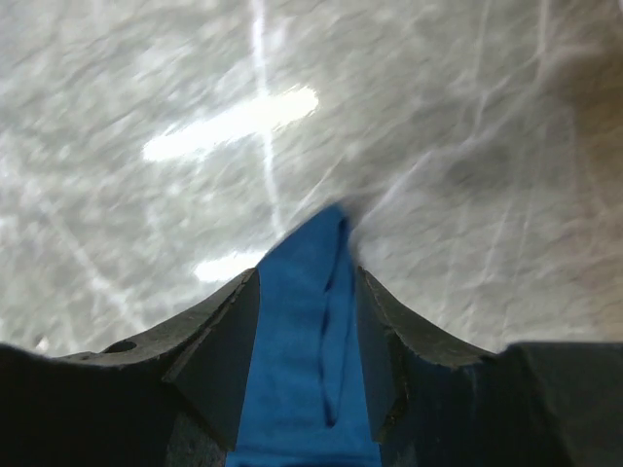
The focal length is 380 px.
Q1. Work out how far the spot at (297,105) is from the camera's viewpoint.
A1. Roughly 17.8 cm from the viewpoint.

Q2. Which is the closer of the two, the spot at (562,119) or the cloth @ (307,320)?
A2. That would be the spot at (562,119).

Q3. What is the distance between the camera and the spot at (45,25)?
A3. Estimated at 18.7 cm.

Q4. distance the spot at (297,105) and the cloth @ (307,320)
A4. About 11.3 cm apart.

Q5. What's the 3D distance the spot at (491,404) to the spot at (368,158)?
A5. About 15.1 cm apart.

